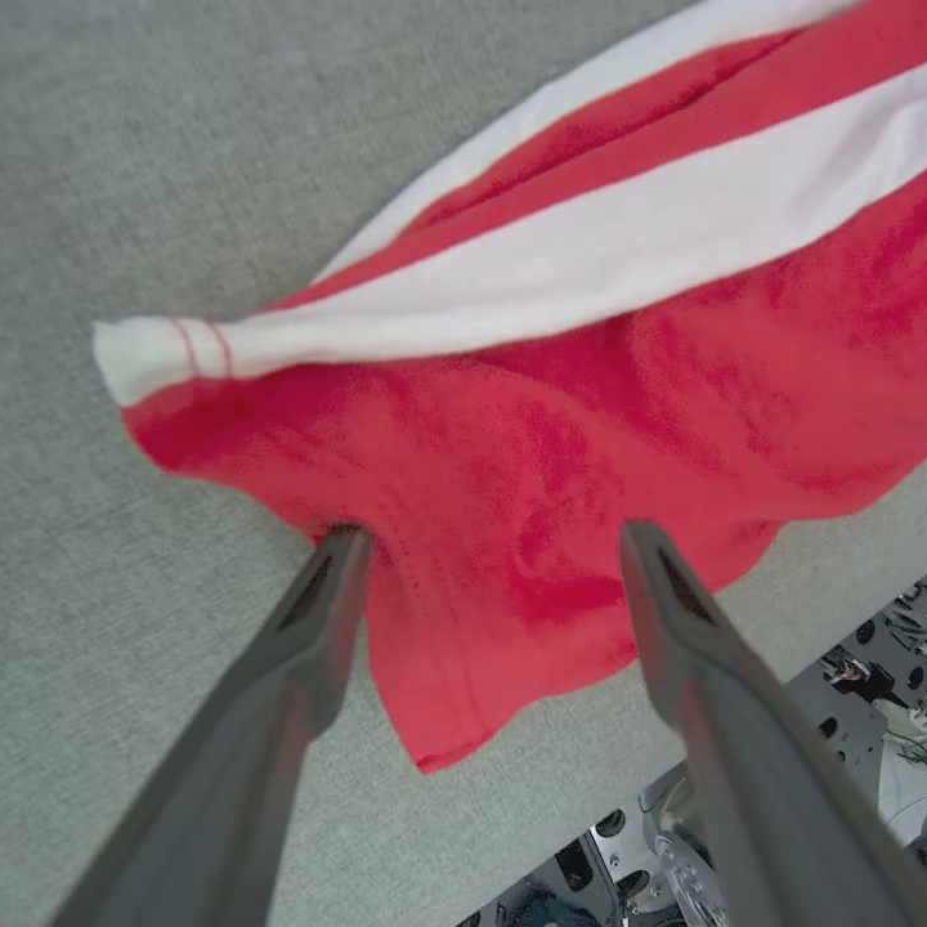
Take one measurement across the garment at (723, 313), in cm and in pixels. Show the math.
Real size ~ 13.8 cm
Endpoints: (587, 64), (834, 515)
Apparent size = sqrt((834 - 587)**2 + (515 - 64)**2) = 514 px
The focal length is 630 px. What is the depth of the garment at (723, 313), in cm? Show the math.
Distance from the camera = focal length * real size / apparent size = 630 * 13.8 / 514 = 16.9 cm
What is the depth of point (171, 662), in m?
0.146
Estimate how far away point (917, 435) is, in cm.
18.8
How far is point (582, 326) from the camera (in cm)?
15.4
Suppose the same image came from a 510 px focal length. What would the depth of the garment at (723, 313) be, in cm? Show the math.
Distance from the camera = focal length * real size / apparent size = 510 * 13.8 / 514 = 13.7 cm
